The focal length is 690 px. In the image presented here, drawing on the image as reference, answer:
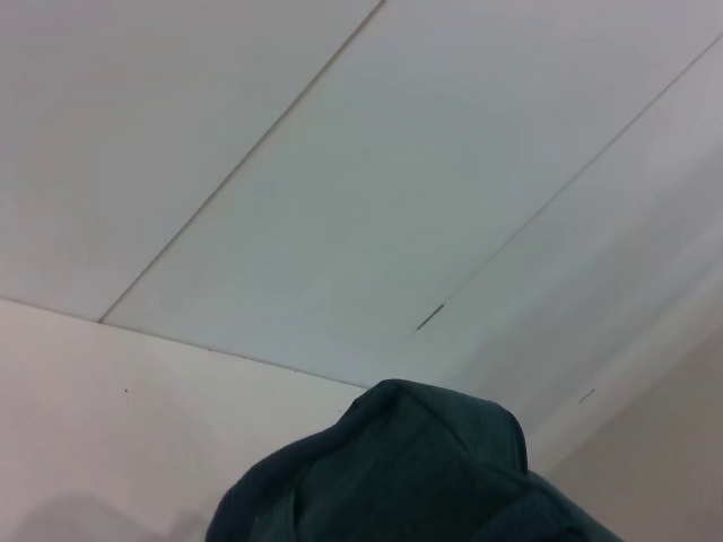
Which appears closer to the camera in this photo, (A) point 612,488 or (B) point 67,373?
(B) point 67,373

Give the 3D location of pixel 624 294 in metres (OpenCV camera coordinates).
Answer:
(0.437, 0.032, 1.125)

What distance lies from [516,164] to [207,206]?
32.8 centimetres

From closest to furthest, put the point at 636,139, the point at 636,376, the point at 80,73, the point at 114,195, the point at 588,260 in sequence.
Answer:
the point at 80,73
the point at 114,195
the point at 636,139
the point at 588,260
the point at 636,376

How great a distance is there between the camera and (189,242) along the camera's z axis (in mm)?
519

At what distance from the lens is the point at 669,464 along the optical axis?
5.565 ft

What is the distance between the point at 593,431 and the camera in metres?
1.752

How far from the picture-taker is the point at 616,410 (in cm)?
170.4

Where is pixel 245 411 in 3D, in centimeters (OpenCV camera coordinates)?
(-9.4, 11.9, 59.8)

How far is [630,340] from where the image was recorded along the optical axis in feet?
4.371

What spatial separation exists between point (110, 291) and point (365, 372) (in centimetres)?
38.4

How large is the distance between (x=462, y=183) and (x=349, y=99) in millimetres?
189

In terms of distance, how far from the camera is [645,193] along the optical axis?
0.892 metres

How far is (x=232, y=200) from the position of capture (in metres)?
0.511

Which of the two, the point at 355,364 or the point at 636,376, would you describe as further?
the point at 636,376

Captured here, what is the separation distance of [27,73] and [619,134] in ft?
1.962

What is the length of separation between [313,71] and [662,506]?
1.601 meters

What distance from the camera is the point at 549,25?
562mm

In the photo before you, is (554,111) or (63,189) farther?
(554,111)

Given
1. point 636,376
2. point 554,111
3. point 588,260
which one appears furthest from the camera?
point 636,376

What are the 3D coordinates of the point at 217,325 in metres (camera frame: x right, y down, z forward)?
(-0.121, 0.045, 0.609)

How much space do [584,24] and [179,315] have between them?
0.418m

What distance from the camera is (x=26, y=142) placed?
39.5 cm
